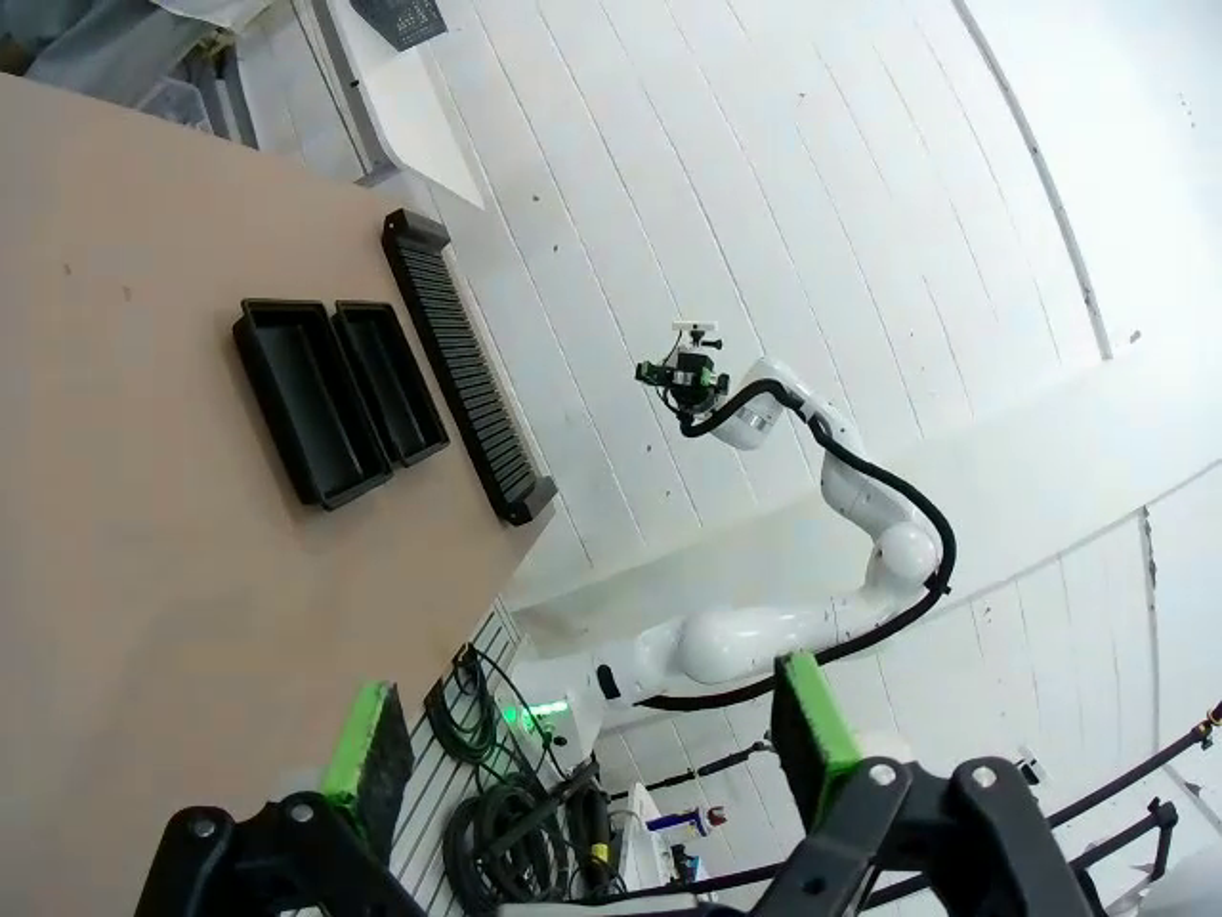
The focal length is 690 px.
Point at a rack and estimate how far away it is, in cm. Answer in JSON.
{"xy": [464, 362], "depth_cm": 100.0}
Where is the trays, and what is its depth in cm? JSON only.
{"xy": [342, 394], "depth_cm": 63.9}
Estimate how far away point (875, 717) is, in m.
2.281
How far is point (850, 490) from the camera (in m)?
0.973
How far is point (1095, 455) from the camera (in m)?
1.951
